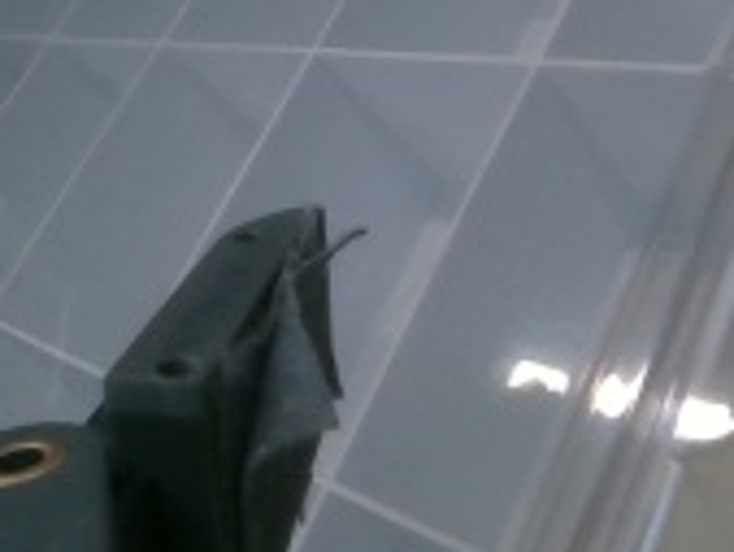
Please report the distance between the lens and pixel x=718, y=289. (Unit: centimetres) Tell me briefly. Pixel x=718, y=289 has a depth from the camera of 8.7 cm.
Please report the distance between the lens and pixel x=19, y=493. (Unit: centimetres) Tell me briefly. Pixel x=19, y=493 has a depth from the camera of 6.8 cm.
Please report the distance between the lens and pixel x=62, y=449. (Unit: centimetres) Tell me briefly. Pixel x=62, y=449 has a depth from the camera of 7.2 cm.
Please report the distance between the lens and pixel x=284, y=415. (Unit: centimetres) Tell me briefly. Pixel x=284, y=415 has a depth from the camera of 8.0 cm.
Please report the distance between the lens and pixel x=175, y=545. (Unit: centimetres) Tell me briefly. Pixel x=175, y=545 has a depth from the camera of 7.5 cm.
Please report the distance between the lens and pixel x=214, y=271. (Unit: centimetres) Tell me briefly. Pixel x=214, y=271 has a depth from the camera of 8.7 cm.
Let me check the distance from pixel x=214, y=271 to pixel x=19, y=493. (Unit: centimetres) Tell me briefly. Pixel x=214, y=271 and pixel x=19, y=493 sit about 2.6 cm from each other.
